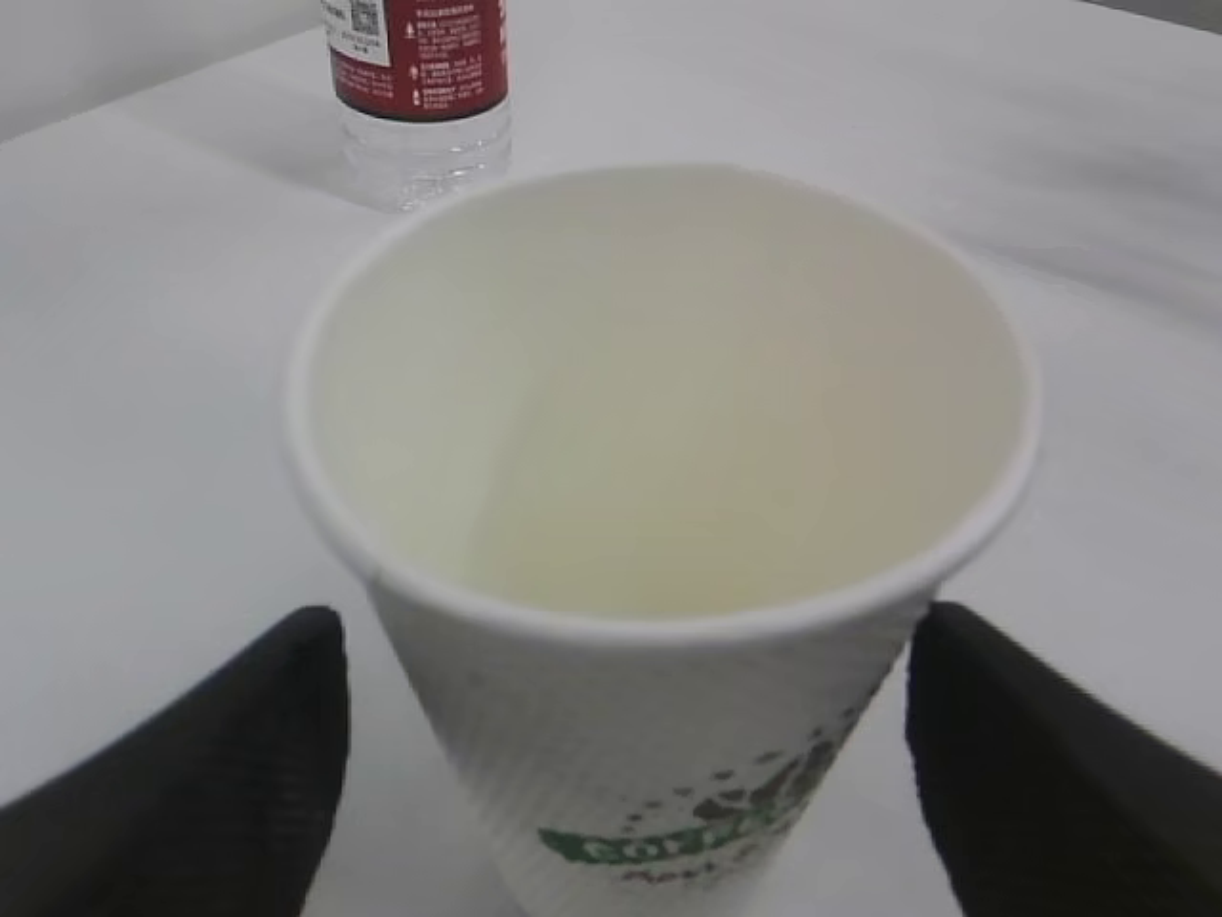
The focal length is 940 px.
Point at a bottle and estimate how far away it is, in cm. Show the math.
Location: (417, 65)
Opposite edges: (342, 106), (506, 96)
Size in the image = √((506 − 342)² + (106 − 96)²) = 164 px
Physical size ≈ 6.2 cm
Depth = focal length × physical size ÷ size in the image = 940 × 6.2 ÷ 164 = 35.5 cm
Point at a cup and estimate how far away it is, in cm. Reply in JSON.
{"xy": [524, 377], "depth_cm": 14.8}
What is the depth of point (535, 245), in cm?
14.1
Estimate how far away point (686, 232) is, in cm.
14.4
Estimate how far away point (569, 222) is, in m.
0.141
